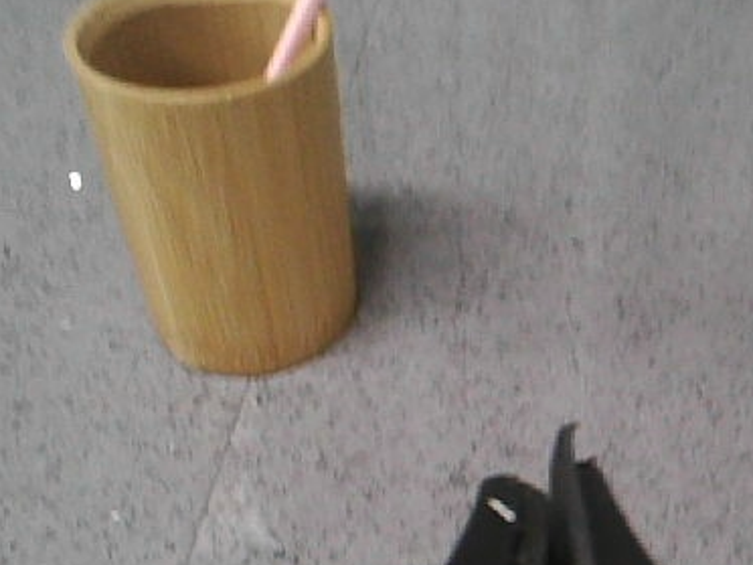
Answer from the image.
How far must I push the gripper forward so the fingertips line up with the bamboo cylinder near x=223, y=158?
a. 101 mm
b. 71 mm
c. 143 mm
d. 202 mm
d.
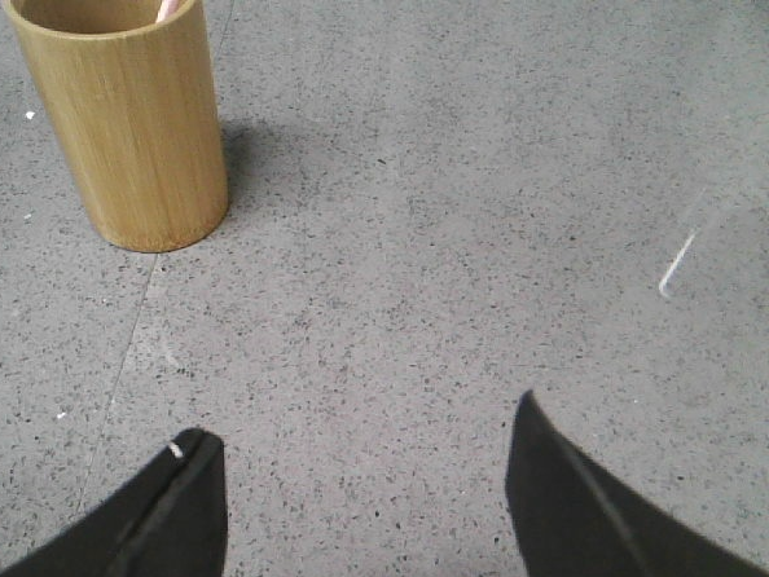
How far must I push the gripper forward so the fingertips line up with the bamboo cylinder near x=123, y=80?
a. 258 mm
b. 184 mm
b.
